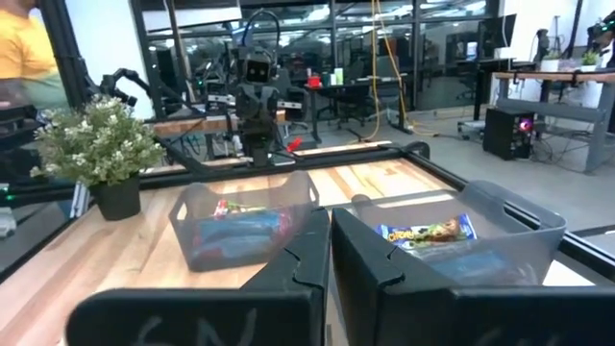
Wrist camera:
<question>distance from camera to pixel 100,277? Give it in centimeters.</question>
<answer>It's roughly 41.4 centimeters from the lens.</answer>
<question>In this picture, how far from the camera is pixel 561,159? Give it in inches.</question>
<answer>Roughly 122.5 inches.</answer>
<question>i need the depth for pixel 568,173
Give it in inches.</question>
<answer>111.3 inches or so.</answer>
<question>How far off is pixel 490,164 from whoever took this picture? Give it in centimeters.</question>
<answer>That's 320.5 centimeters.</answer>
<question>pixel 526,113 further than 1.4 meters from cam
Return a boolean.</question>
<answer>true</answer>
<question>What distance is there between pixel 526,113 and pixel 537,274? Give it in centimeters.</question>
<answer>Best guess: 349.4 centimeters.</answer>
